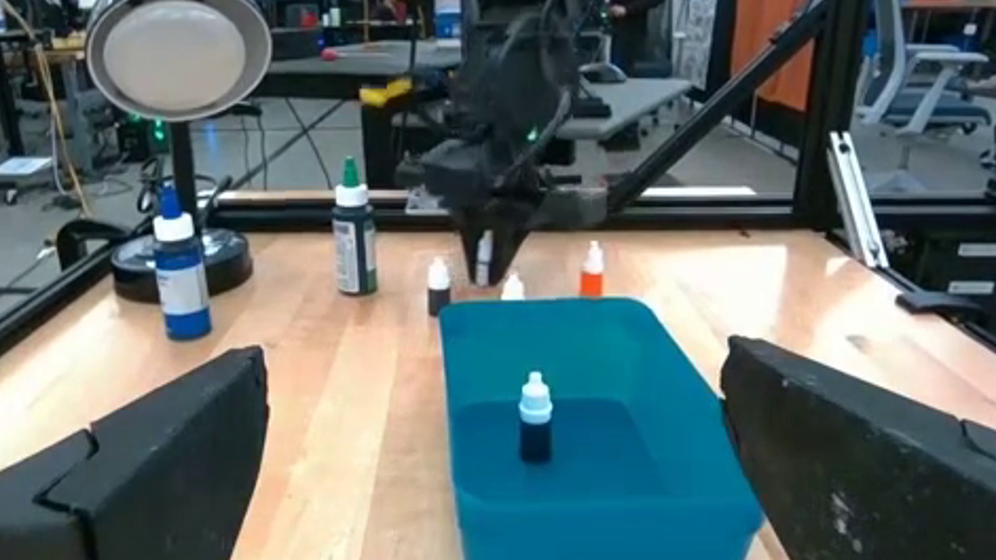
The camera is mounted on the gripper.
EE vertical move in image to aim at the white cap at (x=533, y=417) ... Down
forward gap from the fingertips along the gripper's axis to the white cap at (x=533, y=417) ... 22.9 cm
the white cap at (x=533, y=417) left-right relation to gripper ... Right
